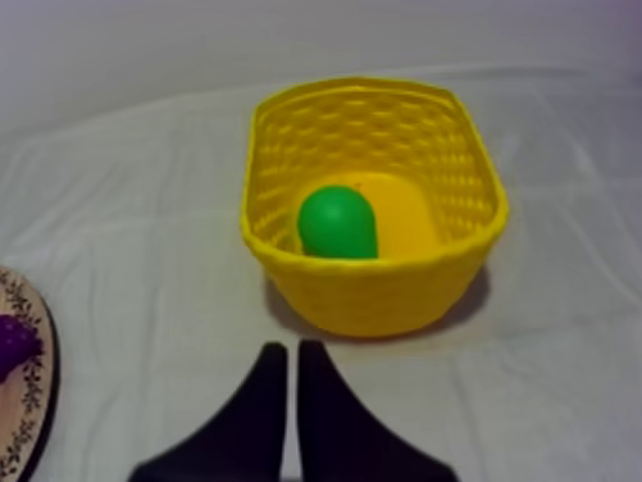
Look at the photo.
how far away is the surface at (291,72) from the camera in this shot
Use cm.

61.6 centimeters

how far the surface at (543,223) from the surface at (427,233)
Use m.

0.119 meters

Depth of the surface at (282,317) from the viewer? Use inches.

15.2 inches

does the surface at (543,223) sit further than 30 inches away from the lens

No

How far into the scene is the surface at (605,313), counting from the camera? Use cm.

37.1 centimeters

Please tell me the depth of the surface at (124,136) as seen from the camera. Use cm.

56.4 centimeters

